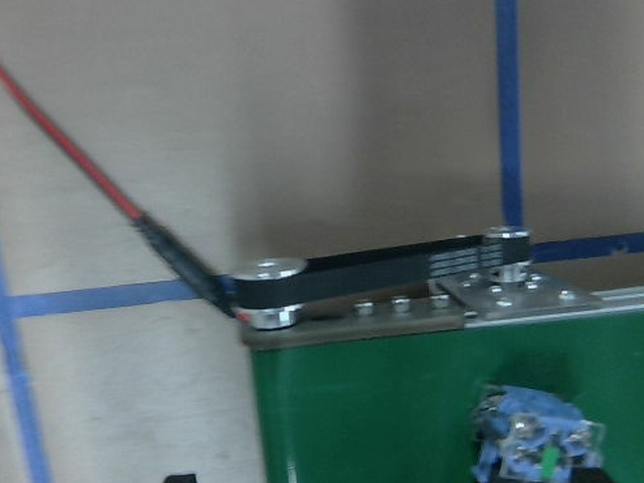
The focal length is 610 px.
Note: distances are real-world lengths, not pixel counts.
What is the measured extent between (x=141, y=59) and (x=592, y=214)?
0.22 metres

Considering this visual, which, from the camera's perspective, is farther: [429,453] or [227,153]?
[227,153]

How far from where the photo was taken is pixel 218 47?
0.26 metres

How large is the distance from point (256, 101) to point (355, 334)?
4.53 inches

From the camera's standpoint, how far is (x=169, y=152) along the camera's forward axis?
10.50 inches

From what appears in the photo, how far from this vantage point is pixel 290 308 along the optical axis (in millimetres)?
211

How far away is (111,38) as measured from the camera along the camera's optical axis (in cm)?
25.6

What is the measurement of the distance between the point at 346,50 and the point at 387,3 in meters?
0.03

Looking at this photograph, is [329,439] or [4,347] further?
[4,347]

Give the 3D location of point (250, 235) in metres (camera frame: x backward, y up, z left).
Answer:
(-0.276, 0.003, 0.033)

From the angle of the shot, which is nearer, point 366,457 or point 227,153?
point 366,457

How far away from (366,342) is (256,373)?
0.135 feet

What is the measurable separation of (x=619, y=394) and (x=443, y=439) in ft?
0.23

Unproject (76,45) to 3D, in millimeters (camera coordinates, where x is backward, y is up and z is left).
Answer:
(-255, 81, 101)

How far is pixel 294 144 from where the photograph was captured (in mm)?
271

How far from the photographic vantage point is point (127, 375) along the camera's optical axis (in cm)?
28.3

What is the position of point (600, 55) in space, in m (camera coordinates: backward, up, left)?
(-0.277, 0.085, -0.126)

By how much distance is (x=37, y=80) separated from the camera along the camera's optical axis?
256mm

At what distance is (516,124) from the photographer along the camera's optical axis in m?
0.28

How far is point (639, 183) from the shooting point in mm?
289

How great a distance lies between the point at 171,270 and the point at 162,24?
0.346ft
